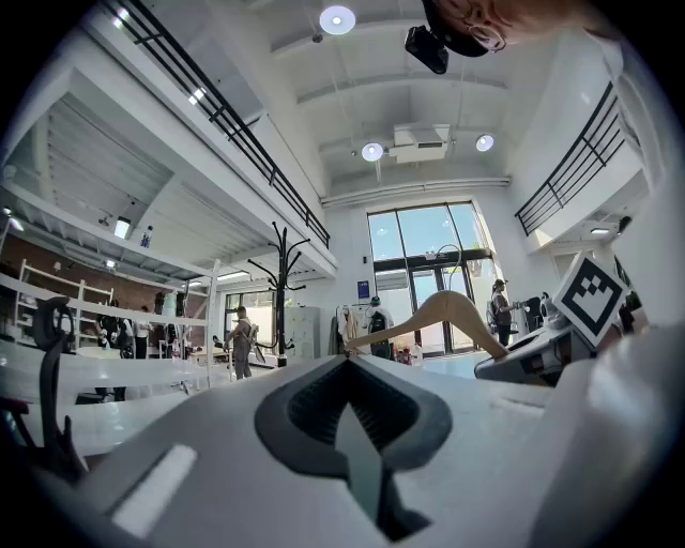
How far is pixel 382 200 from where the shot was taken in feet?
14.754

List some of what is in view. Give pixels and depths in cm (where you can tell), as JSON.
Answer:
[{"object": "coat rack", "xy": [279, 289], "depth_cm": 84.6}, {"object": "hanger", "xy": [450, 311]}]

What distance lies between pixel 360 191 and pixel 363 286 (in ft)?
8.885

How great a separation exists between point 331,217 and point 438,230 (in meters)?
3.198

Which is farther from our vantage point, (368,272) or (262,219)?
(368,272)

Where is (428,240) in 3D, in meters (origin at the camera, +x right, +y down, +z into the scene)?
(2.362, -0.921, 4.149)

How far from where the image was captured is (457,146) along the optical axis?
10.892 ft

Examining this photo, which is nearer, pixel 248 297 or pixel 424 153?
pixel 424 153

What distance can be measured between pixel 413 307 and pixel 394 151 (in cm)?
398.0

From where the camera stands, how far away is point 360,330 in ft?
12.468

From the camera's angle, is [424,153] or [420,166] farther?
[420,166]

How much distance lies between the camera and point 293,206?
116.10 inches

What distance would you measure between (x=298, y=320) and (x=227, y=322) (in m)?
3.292

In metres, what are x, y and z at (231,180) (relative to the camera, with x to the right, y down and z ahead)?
(-1.120, -0.930, 1.287)

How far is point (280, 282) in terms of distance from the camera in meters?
0.857

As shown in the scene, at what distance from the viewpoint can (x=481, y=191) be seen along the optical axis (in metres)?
3.813

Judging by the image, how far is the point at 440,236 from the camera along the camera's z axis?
409.9cm

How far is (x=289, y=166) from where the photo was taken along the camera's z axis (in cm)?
306.2
